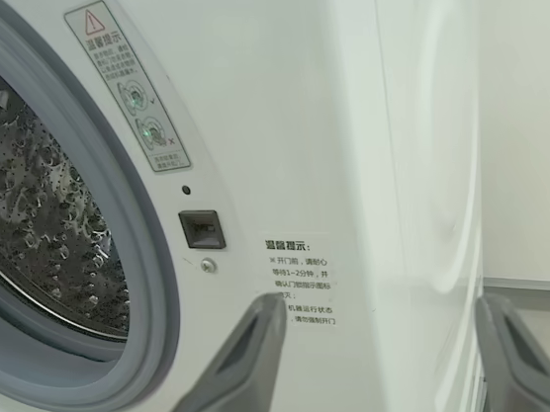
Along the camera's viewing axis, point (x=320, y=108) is 8 inches out.
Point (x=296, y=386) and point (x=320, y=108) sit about 6 inches from each other.
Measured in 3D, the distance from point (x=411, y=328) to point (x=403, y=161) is 4 inches.
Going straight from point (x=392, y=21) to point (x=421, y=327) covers 7 inches.
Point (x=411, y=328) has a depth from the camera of 11 inches.
